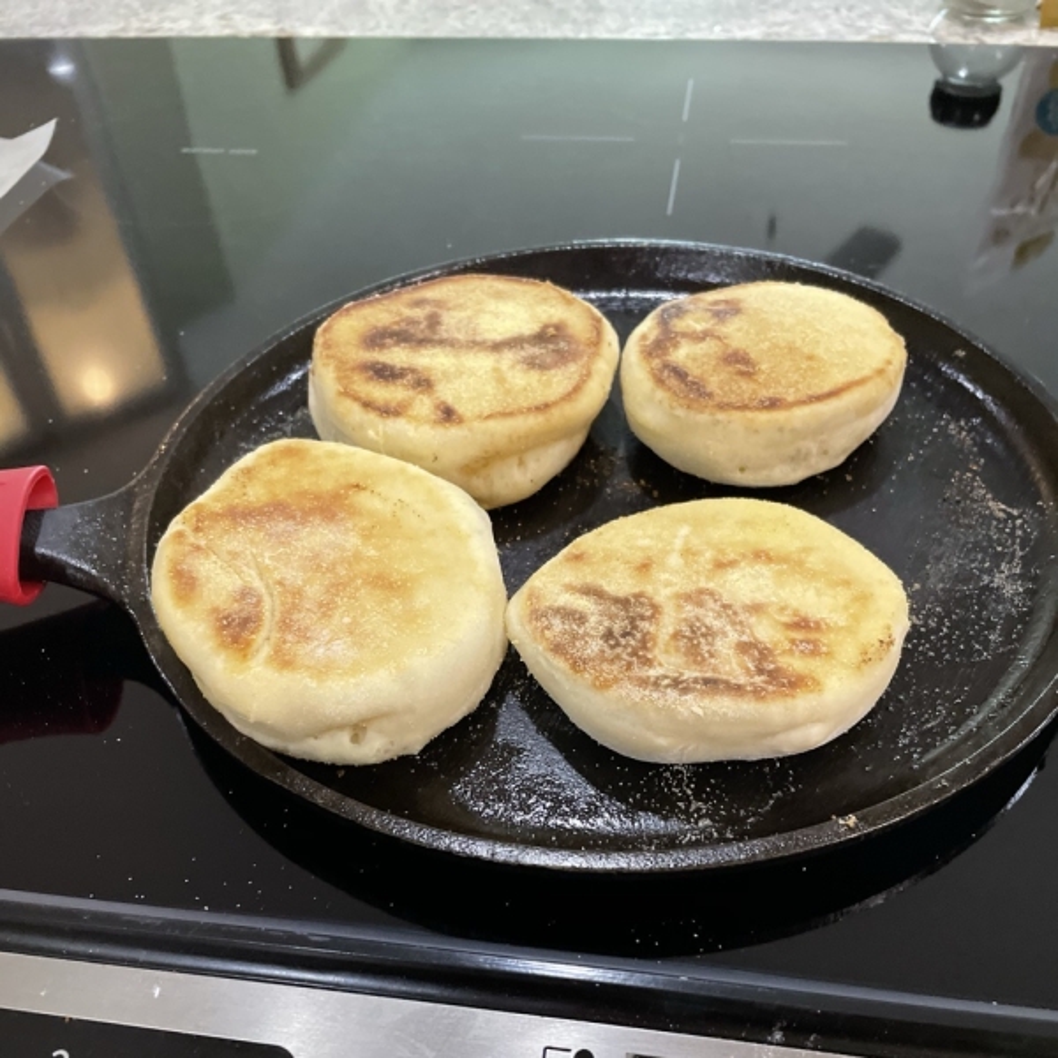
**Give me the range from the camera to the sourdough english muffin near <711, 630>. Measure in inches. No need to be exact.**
15 inches.

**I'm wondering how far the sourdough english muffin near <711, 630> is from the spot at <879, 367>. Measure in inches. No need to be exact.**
5 inches.

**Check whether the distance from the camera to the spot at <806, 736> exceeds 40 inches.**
No.

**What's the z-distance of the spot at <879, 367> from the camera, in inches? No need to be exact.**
18 inches.

